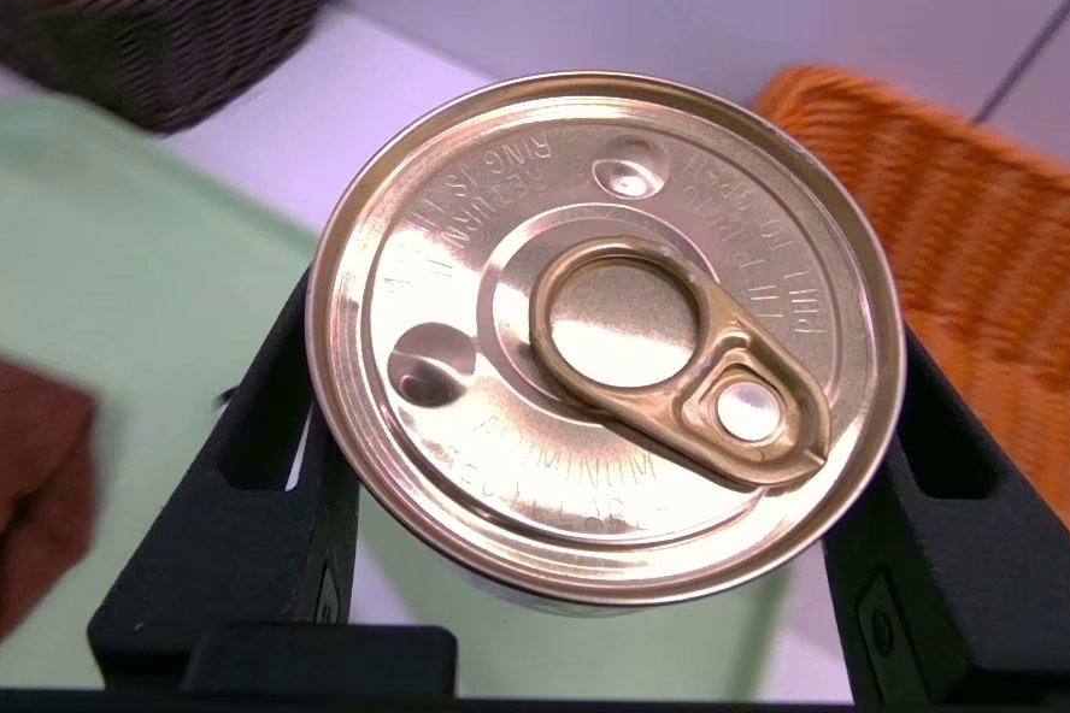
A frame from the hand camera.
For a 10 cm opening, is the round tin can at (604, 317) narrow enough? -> Yes
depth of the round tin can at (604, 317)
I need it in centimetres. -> 8.8 cm
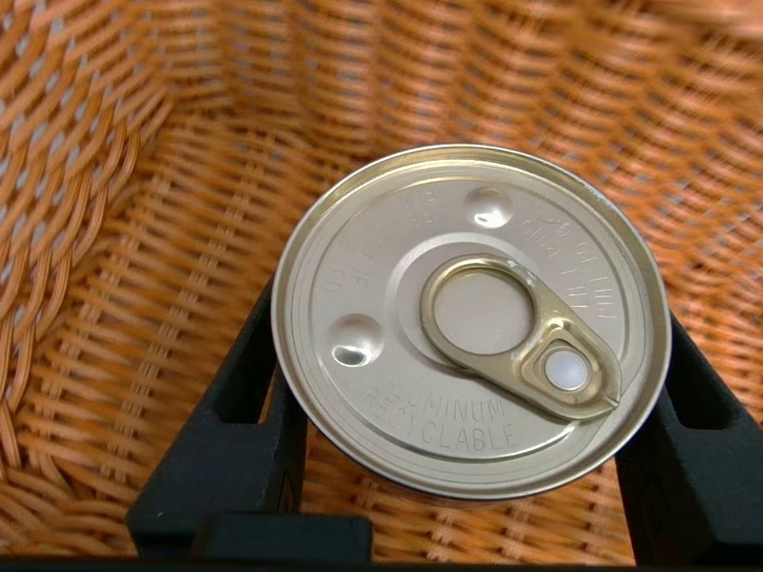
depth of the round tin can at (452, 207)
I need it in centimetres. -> 9.7 cm
